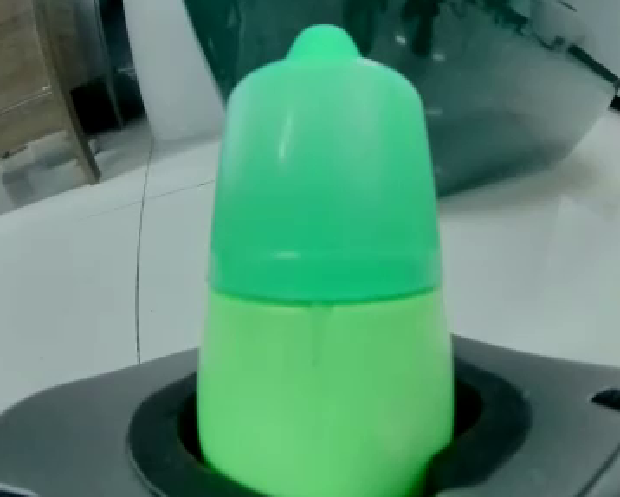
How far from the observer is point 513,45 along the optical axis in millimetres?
178

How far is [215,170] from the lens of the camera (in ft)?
1.551

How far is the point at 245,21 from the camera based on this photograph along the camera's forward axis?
186 millimetres

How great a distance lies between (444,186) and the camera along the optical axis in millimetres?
339

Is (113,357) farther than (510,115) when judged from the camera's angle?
No

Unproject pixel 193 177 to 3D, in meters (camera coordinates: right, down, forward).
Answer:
(-0.220, -0.127, 0.456)

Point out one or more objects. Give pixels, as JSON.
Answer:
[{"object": "cleaner bottle", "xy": [324, 279]}]

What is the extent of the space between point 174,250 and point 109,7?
1.392 meters

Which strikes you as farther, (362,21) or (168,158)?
(168,158)

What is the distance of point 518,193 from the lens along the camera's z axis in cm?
38.0

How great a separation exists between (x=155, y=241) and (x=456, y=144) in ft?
1.359

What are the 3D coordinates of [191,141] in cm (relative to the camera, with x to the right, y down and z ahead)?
(-30.1, -25.9, 58.9)

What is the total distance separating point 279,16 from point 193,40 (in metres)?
0.451

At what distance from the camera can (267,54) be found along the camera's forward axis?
20.5 centimetres

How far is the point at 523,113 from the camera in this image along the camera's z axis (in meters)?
0.267

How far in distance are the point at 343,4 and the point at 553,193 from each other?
1.656 ft

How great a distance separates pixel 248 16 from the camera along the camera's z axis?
18.1 centimetres

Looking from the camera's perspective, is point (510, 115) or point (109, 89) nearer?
point (510, 115)
